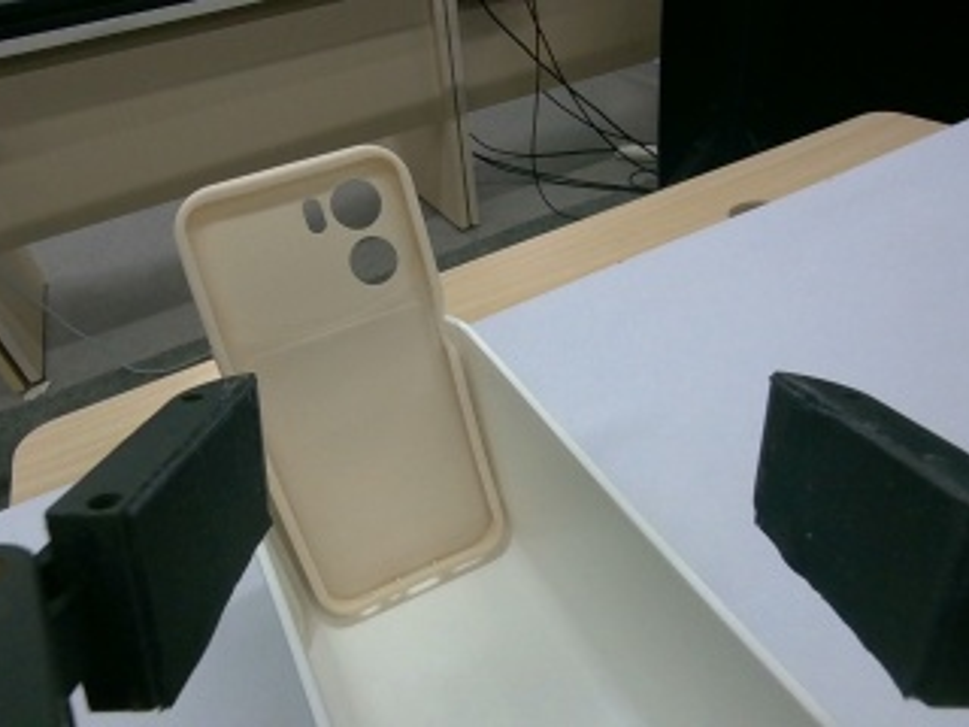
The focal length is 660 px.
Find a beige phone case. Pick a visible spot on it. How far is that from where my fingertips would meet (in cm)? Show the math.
Where the fingertips would meet: pixel (518, 402), depth ~ 11.2 cm
Beige phone case: pixel (307, 255), depth ~ 23.0 cm
Forward = object depth - fingertip depth = 23.0 - 11.2 = 11.8 cm
Right of the fingertips ~ -6.3 cm
Down from the fingertips ~ -4.4 cm
Straight-line distance = sqrt(forward**2 + right**2 + down**2) = sqrt(11.8**2 + (-6.3)**2 + (-4.4)**2) = 14.1 cm
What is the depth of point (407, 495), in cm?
26.1
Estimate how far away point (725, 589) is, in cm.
25.2
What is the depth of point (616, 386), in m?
0.350
